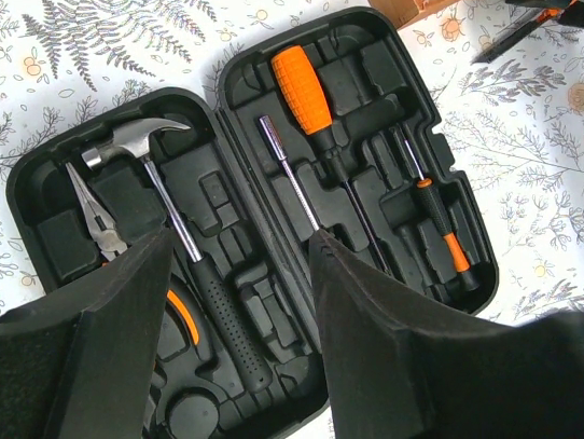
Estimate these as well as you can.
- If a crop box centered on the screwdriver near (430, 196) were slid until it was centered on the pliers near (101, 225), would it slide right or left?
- left
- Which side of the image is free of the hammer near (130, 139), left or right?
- right
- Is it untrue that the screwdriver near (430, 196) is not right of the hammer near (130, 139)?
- yes
